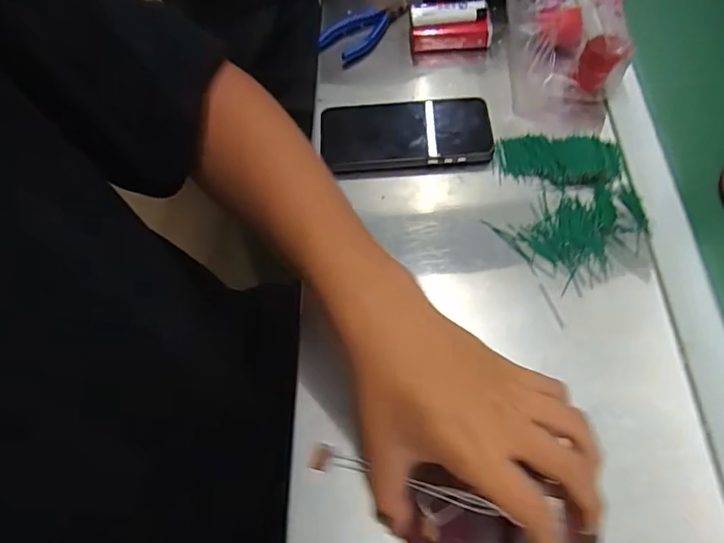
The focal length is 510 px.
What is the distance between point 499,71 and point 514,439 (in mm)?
571

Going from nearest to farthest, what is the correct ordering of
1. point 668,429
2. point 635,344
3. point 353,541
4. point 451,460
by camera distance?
1. point 451,460
2. point 668,429
3. point 635,344
4. point 353,541

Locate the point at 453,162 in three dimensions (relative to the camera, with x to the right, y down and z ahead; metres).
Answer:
(0.088, -0.102, 0.492)

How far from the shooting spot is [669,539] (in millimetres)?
290

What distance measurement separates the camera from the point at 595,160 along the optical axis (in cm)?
47.1

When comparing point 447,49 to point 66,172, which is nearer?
point 66,172

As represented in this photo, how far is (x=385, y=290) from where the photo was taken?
0.973 feet

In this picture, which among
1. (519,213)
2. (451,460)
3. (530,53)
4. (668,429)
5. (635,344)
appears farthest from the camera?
(530,53)

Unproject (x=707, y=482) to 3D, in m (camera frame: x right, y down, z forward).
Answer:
(0.227, 0.138, 0.301)

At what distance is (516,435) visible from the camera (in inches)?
10.42

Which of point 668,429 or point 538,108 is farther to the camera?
point 538,108

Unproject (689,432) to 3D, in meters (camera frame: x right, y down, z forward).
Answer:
(0.229, 0.112, 0.325)

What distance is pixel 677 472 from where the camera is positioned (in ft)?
1.020

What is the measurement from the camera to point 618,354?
0.372 metres

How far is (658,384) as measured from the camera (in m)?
0.352

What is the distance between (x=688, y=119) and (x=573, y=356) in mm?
840

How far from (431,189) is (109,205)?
29.8cm

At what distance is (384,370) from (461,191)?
10.02 inches

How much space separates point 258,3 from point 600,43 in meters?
0.505

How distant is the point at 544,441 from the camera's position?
0.872 feet

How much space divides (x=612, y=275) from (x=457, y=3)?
0.350 metres

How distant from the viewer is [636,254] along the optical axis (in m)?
0.423

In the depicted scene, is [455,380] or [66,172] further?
[66,172]
